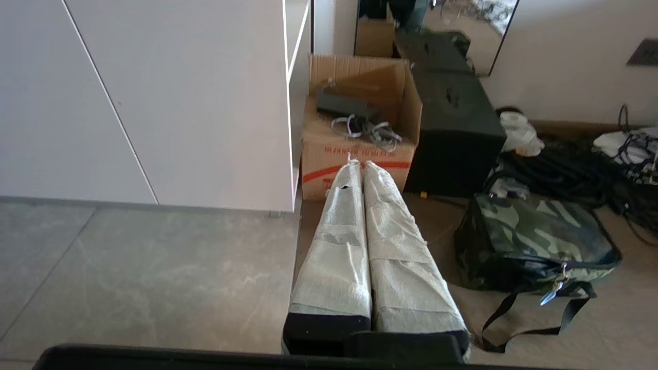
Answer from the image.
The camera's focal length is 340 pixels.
Is the camouflage bag @ (534, 246) less than 1.7 metres out from the lens?
Yes.
Need to know the nearer one: the tall black cabinet-like box @ (455, 133) or the point at (605, 77). Tell me briefly.
The tall black cabinet-like box @ (455, 133) is closer to the camera.
In this picture, how far from the camera is the point at (415, 192), in meters? Tell me briefly.
Close to 1.081 metres.
How much is the distance from the camouflage bag @ (534, 246) to the point at (415, 192), in meters? Tell me briefly.
0.404 metres
Report the point-to-point distance between the tall black cabinet-like box @ (455, 133) and the point at (300, 169). Use meters. Tell me briefly.
Roughly 0.466 metres in a straight line.
Hey, which is nearer the camera, the point at (92, 278) or the point at (86, 72)? Tell me briefly.
Pretty sure it's the point at (86, 72).
From the camera, how far is the point at (300, 169), in meters? Tell me briefly.
The point at (300, 169) sits about 1.043 metres away.
